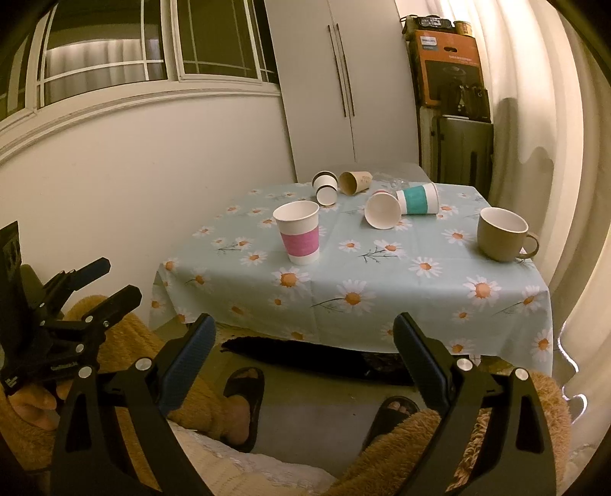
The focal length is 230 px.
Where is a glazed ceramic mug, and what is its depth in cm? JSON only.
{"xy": [501, 229], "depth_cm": 26.5}
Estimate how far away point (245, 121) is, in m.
1.22
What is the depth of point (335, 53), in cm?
122.2
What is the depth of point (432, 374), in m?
0.07
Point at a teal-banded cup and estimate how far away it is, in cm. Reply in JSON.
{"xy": [419, 200], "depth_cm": 44.5}
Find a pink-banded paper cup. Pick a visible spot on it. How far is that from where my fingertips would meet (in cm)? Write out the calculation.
Where the fingertips would meet: at (304, 318), depth ≈ 12.9 cm
Pink-banded paper cup: at (298, 247), depth ≈ 37.1 cm
Ahead = object depth − fingertip depth = 37.1 − 12.9 = 24.2 cm
Right of the fingertips ≈ -0.9 cm
Down from the fingertips ≈ -4.7 cm
Distance = √(ahead² + right² + down²) = √(24.2² + (-0.9)² + (-4.7)²) = 24.7 cm
